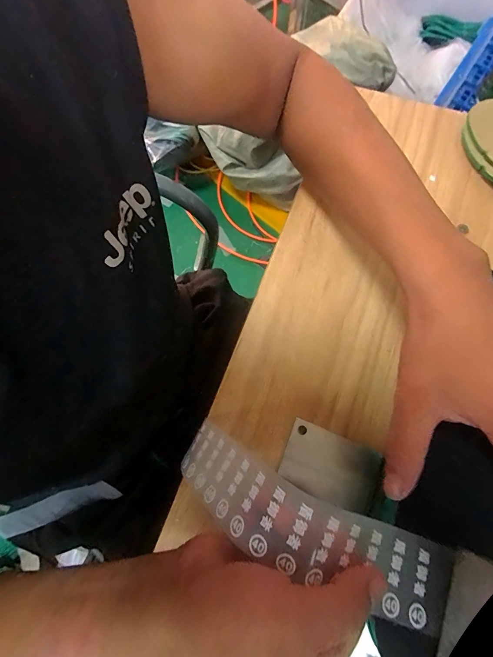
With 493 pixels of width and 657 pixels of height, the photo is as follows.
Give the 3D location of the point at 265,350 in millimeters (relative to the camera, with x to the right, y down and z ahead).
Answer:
(17, 19, 278)

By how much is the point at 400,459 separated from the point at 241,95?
0.264m

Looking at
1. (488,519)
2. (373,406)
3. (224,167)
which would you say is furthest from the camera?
(224,167)

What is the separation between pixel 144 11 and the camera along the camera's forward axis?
185 mm

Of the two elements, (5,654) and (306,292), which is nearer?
(5,654)

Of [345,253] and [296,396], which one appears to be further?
[345,253]

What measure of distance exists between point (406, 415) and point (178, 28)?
0.274 metres

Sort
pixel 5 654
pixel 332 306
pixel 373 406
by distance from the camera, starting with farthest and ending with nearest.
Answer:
pixel 332 306 > pixel 373 406 > pixel 5 654

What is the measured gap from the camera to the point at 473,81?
2.121 feet

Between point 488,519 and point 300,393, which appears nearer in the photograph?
point 488,519

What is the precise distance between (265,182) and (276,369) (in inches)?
36.37

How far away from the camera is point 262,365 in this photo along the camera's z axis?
275 millimetres

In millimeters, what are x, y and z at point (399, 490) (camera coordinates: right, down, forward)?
(88, 93, 182)

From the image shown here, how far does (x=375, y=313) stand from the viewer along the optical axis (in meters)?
0.280

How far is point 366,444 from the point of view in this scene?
0.246m

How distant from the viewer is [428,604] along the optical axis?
174mm

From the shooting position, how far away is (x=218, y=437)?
0.233 m

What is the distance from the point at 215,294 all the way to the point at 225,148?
28.13 inches

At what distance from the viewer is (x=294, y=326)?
28.3 centimetres

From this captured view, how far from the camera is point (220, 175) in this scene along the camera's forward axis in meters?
1.126

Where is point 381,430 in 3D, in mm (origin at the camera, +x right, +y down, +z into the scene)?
(106, 80, 249)

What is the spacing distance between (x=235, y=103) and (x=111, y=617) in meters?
0.319

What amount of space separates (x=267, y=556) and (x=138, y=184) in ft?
0.802
